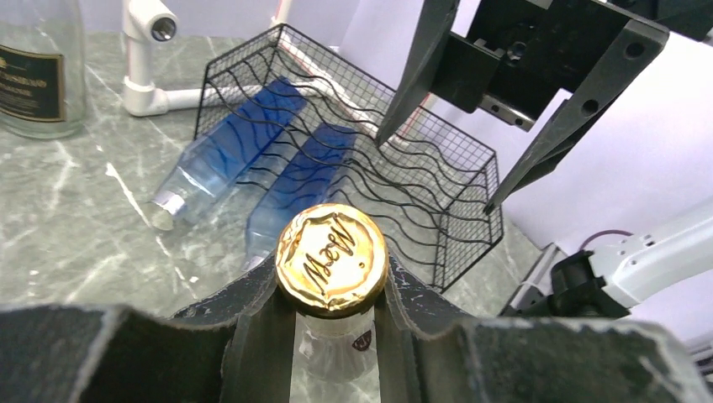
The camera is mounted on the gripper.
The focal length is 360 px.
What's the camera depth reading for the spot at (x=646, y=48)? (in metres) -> 0.182
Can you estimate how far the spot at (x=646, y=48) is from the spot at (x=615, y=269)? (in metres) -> 0.326
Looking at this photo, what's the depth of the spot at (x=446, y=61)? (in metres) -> 0.262
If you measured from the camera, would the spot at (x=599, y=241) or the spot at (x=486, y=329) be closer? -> spot at (x=486, y=329)
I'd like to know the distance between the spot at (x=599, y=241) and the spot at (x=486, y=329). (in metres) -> 0.817
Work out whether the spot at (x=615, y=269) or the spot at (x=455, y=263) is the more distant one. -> spot at (x=455, y=263)
